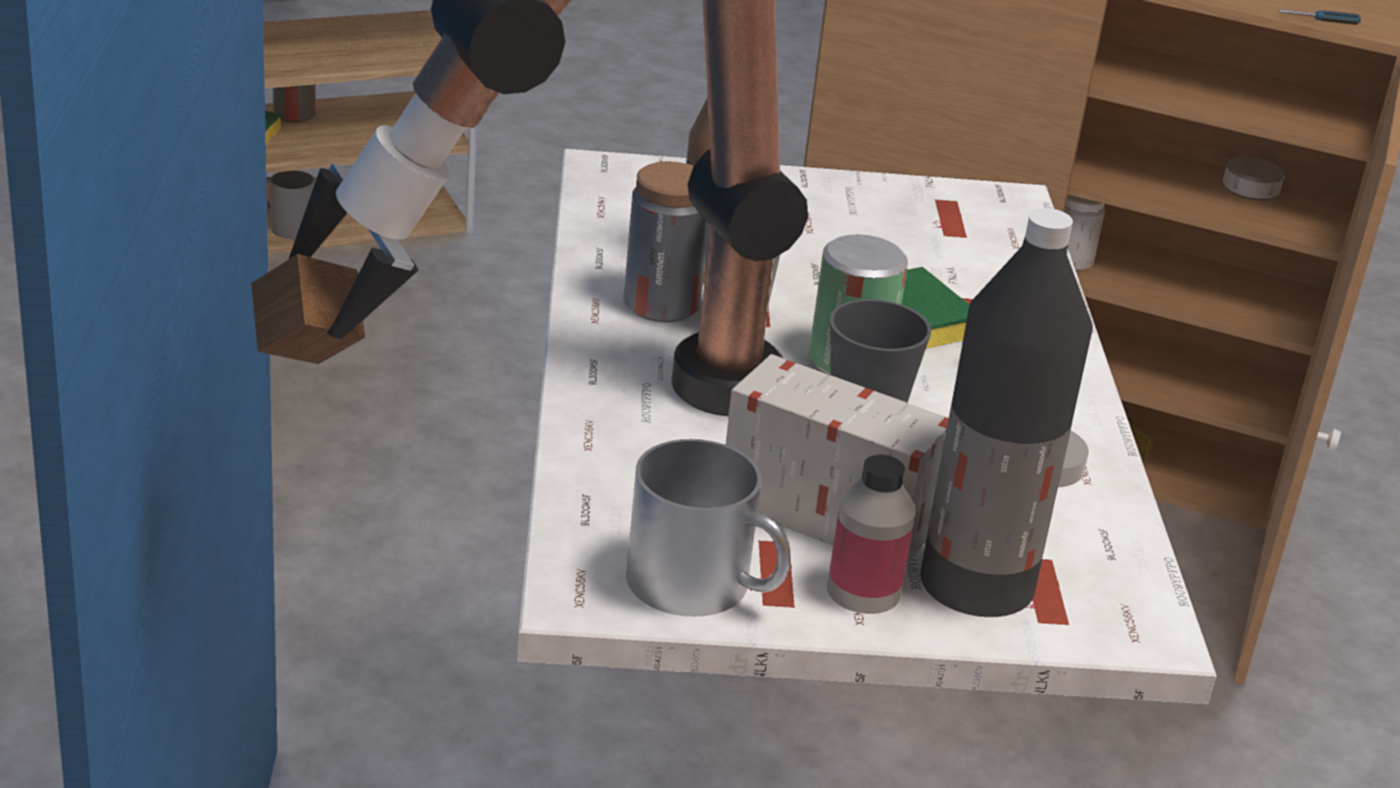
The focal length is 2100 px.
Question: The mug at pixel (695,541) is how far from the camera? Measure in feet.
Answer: 4.9 ft from the camera.

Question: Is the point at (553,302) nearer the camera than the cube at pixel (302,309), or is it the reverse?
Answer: It looks like the cube at pixel (302,309) is nearer.

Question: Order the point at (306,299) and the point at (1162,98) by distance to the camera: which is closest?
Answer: That would be the point at (306,299).

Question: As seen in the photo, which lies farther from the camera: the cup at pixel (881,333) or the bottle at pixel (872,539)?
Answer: Looks like the cup.

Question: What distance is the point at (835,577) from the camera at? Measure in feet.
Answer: 5.1 ft or so.

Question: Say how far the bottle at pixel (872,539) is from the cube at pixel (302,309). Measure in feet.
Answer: ~1.5 ft

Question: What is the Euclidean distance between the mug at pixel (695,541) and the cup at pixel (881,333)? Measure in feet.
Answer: Estimated: 1.2 ft.

